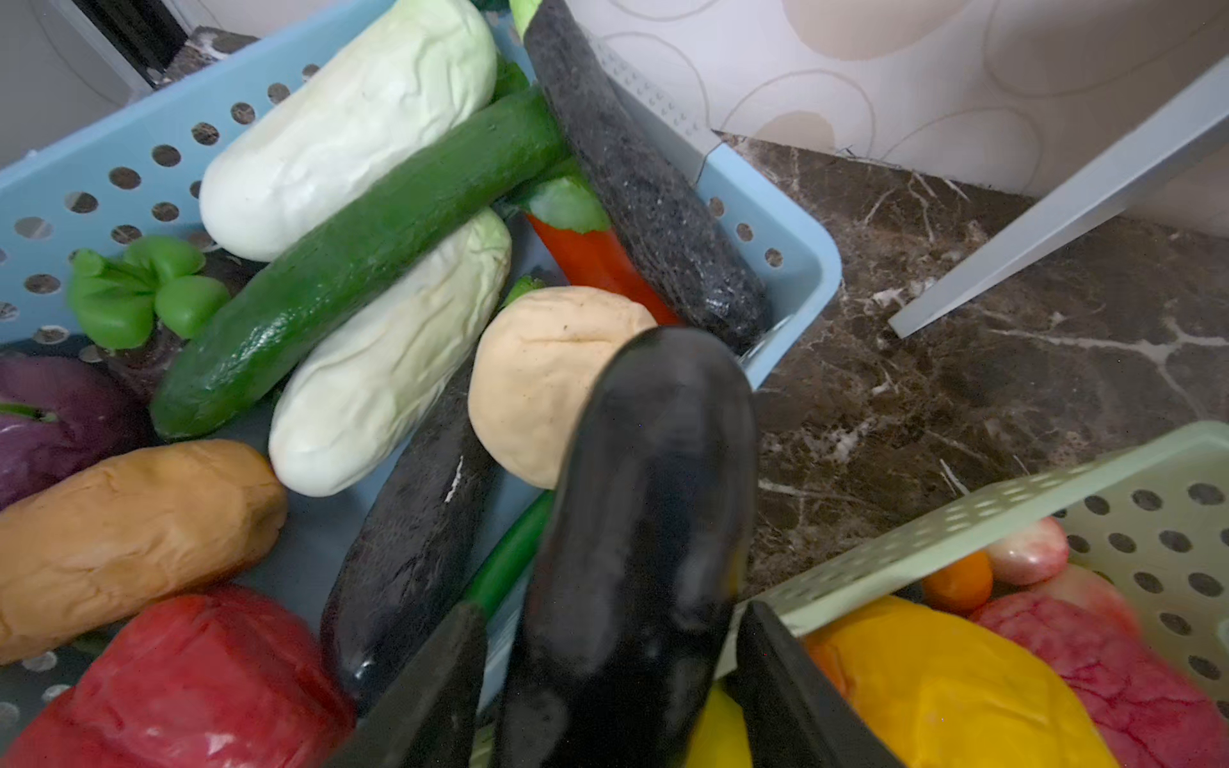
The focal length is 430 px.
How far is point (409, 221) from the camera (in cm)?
15.3
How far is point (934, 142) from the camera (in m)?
0.28
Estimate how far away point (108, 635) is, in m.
0.13
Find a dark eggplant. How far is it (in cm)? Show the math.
Location: (645, 506)
Edge pixels: (544, 533), (739, 588)
Size in the image = sqrt((739 - 544)^2 + (588 - 533)^2) = 203 px
Actual size ≈ 3.6 cm
Distance = focal length * actual size / size in the image = 430 * 3.6 / 203 = 7.6 cm
